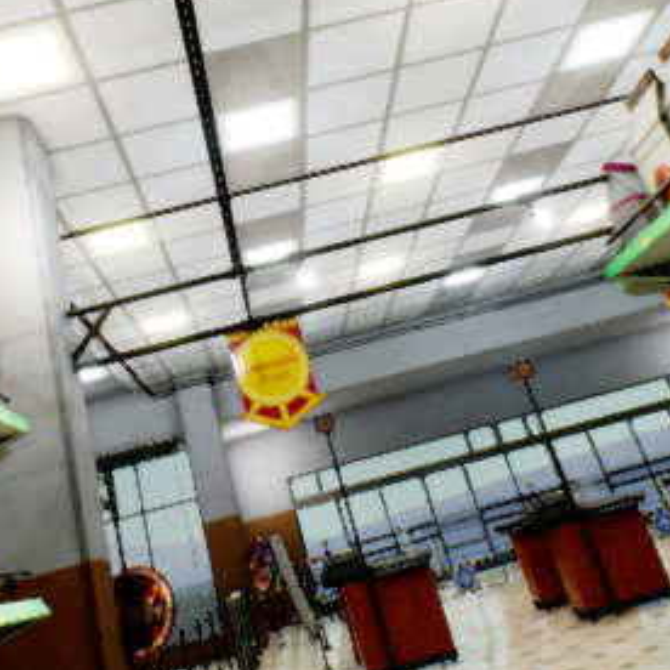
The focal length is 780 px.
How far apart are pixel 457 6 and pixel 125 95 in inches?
114

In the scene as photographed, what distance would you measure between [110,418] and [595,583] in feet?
33.2

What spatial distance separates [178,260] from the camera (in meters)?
9.92

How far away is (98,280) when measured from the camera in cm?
977

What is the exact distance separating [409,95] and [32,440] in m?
4.74

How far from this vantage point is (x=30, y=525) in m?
5.18

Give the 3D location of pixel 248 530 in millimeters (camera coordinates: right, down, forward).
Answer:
(-2043, 4159, 18312)

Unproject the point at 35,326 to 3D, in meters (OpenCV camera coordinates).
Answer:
(-2.19, -0.09, 5.50)

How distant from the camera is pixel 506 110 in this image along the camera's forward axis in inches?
335

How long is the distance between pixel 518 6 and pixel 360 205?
3734 millimetres

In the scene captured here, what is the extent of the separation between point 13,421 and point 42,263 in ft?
11.0

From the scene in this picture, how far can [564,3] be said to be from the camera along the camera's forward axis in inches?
267

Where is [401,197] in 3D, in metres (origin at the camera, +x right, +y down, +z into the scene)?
(0.83, -1.85, 10.06)

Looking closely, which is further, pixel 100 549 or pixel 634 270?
pixel 100 549

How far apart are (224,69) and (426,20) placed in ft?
5.82

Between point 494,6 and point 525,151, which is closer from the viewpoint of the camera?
point 494,6

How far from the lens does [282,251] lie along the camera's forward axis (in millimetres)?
10671

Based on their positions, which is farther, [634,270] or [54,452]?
[54,452]

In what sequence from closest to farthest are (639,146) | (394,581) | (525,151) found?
(639,146) < (394,581) < (525,151)

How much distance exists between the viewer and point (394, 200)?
10069 mm

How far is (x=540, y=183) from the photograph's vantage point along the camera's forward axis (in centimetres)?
1102

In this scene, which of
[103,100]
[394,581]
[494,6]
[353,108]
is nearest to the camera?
[103,100]

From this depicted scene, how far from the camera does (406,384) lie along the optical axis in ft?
58.8
